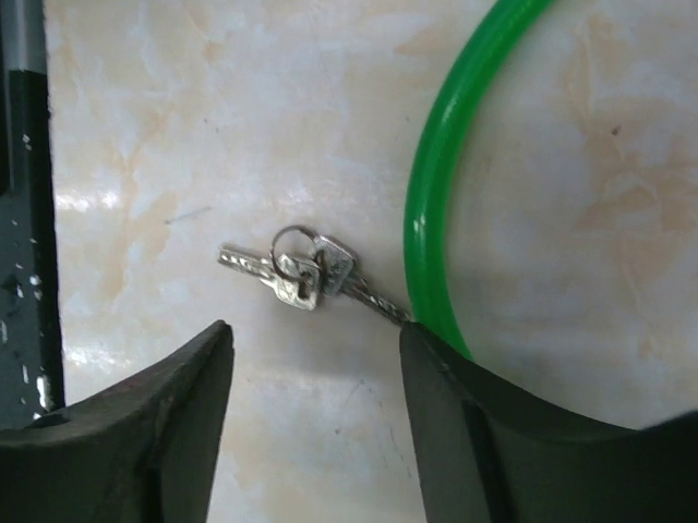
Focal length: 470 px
**In this picture, how far from the camera is point (488, 74)?
1: 0.220 m 2: 0.139 m**
2

**Distance from point (488, 74) to point (237, 287)?
1: 0.219 m 2: 0.109 m**
2

**Measure point (299, 37) to point (309, 470), straight line.
1: 0.251 m 2: 0.154 m 3: 0.094 m**
2

**So how far is point (305, 490) from point (605, 224)?
1: 0.031 m 2: 0.051 m 3: 0.140 m 4: 0.084 m**
3

**Identify the one closer to the camera: point (605, 224) or point (309, 470).
1: point (309, 470) 2: point (605, 224)**
2

**How far away from the viewer does point (299, 37) sit?
1: 0.155 m 2: 0.229 m**
1

**Depth estimate for point (237, 287), please.
1: 0.089 m 2: 0.172 m 3: 0.046 m**
2

